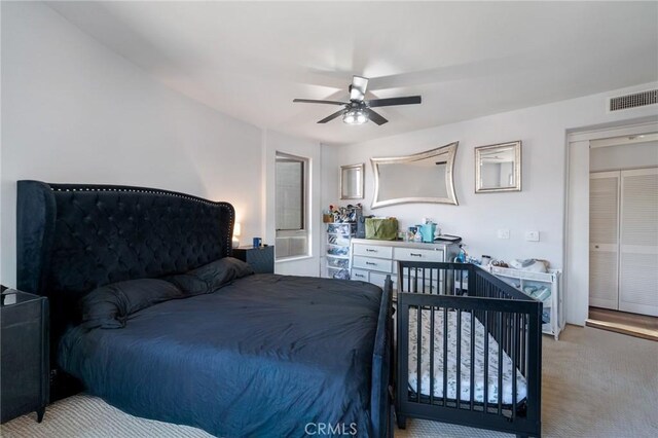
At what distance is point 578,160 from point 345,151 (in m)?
3.43

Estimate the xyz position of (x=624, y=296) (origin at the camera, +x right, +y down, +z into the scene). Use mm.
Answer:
(3973, 1043, 3852)

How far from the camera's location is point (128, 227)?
2.49 m

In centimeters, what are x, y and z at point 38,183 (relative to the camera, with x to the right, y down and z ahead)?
(-191, -23, 189)

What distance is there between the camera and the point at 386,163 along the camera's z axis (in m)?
4.95

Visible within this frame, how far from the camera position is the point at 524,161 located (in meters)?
3.63

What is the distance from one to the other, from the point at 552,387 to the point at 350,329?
1792 mm

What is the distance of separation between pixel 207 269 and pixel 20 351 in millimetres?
1473

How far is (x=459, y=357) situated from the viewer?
159 centimetres

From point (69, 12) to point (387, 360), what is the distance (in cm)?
312

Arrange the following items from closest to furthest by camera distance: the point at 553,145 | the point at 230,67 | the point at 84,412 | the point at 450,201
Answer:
the point at 84,412 → the point at 230,67 → the point at 553,145 → the point at 450,201

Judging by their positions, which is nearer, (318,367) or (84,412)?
(318,367)

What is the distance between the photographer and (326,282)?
3010 millimetres

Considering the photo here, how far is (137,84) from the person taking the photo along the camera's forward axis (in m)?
2.73

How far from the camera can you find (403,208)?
479 centimetres

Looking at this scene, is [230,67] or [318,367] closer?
[318,367]

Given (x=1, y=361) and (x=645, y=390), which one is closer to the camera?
(x=1, y=361)

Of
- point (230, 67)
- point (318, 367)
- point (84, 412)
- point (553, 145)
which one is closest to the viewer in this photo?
point (318, 367)

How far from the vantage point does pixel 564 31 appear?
6.88 feet

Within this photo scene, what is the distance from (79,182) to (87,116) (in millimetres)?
543

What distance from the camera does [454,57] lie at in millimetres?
2430

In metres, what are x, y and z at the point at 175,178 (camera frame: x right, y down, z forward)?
(-1.70, -0.45, 3.17)

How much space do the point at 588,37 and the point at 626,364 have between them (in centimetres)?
280
